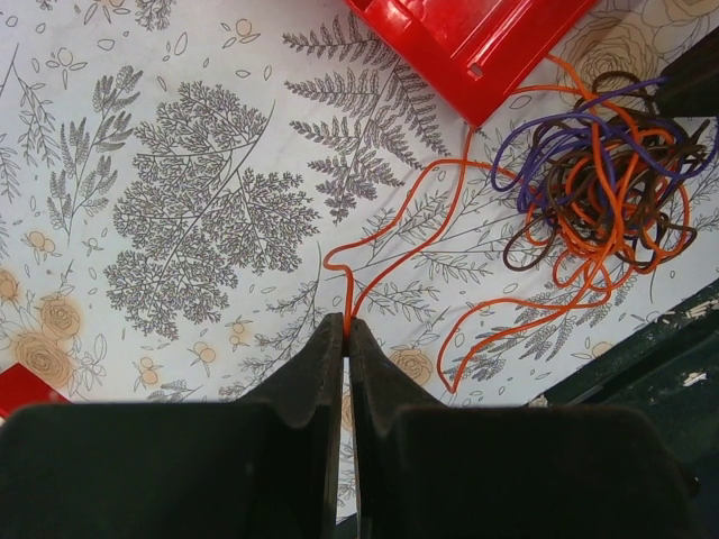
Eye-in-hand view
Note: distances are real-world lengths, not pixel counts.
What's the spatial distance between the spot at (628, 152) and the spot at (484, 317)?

10.4 cm

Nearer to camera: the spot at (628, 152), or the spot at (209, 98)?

The spot at (628, 152)

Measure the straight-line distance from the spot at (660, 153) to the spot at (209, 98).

19.6 cm

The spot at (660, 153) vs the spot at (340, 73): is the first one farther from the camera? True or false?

False

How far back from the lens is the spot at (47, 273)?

26.6 cm

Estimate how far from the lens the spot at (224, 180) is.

22.7 cm

